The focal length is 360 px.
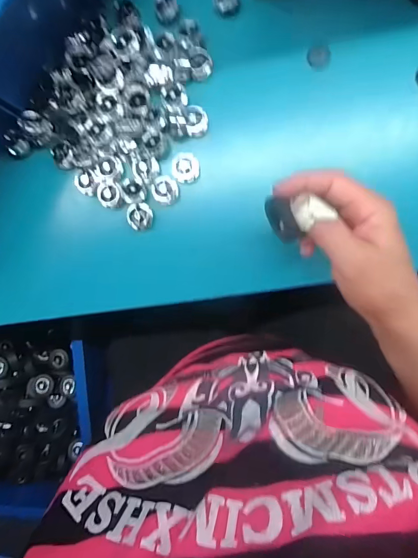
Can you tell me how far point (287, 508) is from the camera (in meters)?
0.203

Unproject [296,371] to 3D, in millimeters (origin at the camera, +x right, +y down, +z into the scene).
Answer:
(76, 79, 313)

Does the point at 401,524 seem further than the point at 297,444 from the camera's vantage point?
No

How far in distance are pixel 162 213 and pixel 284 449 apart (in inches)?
9.35

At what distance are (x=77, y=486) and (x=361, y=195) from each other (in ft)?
0.909

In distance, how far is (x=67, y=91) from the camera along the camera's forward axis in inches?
13.69

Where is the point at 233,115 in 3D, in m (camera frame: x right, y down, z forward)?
(0.023, -0.158, 0.351)

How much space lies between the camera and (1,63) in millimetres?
313

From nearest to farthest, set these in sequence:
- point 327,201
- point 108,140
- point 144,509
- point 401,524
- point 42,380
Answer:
point 401,524 < point 144,509 < point 327,201 < point 108,140 < point 42,380

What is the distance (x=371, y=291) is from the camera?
254 mm

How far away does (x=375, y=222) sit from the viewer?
0.811 feet

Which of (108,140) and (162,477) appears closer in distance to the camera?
(162,477)

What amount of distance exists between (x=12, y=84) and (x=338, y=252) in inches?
12.83

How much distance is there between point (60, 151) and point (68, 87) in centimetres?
5.9

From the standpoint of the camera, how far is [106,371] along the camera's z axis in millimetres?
587

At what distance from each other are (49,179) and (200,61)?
0.198 metres

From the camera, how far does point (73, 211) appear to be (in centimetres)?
39.9

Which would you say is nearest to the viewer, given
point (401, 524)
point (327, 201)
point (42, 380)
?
point (401, 524)

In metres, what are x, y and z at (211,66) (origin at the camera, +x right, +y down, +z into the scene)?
(0.002, -0.203, 0.348)

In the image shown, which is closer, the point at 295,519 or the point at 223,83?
the point at 295,519

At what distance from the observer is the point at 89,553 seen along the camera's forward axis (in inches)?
8.40

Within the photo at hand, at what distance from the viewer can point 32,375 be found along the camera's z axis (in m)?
0.620

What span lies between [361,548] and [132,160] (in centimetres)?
33.8
